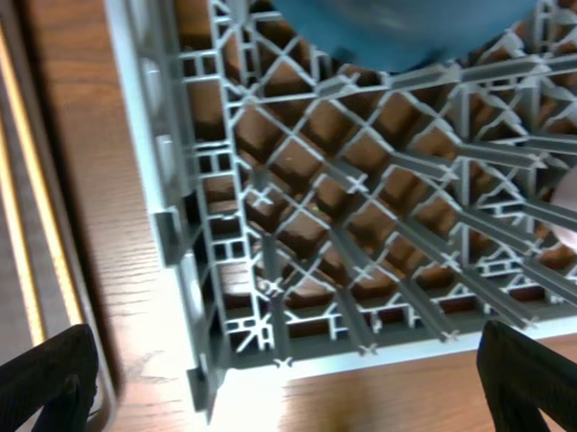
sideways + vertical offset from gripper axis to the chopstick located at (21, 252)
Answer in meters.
Left 0.206 m / down 0.077 m
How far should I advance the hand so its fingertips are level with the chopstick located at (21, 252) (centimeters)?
18.1 cm
